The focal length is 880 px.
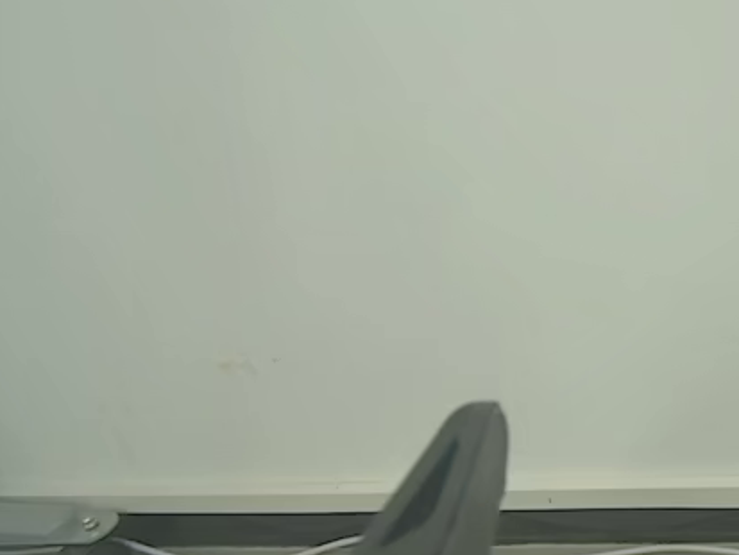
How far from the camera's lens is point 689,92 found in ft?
1.948

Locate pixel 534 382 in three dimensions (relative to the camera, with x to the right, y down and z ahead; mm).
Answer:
(139, 92, 775)

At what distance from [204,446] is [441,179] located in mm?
416

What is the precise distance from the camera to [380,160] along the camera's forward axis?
2.368 ft

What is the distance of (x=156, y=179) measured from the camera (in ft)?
2.670

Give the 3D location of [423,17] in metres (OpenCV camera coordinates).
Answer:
(0.038, -0.182, 0.651)

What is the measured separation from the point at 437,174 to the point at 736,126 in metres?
0.234

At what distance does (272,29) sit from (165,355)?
13.77 inches

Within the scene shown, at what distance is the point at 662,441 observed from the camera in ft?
2.466

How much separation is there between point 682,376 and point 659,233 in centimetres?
13.8

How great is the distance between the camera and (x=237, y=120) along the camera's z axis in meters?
0.754

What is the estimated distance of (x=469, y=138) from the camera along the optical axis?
0.681 m

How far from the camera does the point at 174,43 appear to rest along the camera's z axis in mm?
742

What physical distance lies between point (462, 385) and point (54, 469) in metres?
0.489

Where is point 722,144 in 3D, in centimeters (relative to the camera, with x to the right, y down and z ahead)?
(24.5, -10.0, 60.1)

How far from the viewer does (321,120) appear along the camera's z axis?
726mm

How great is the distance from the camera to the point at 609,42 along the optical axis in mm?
601
